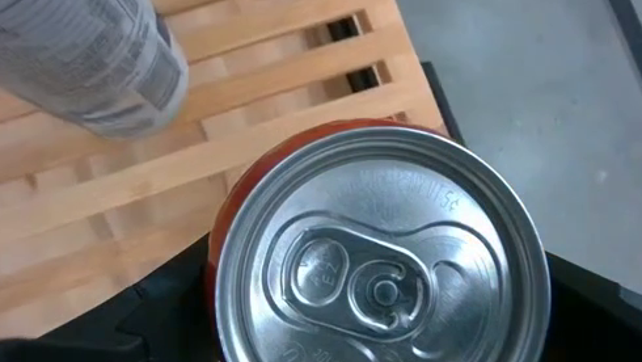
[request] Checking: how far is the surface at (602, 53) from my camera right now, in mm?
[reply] about 1302 millimeters
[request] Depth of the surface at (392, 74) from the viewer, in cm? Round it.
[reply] about 21 centimeters
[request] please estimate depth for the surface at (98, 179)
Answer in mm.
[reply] about 189 millimeters
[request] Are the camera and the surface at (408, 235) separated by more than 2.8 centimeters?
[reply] yes
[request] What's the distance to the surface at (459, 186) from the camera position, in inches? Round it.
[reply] about 3 inches
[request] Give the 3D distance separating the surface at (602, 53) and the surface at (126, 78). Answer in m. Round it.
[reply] about 1.54 meters
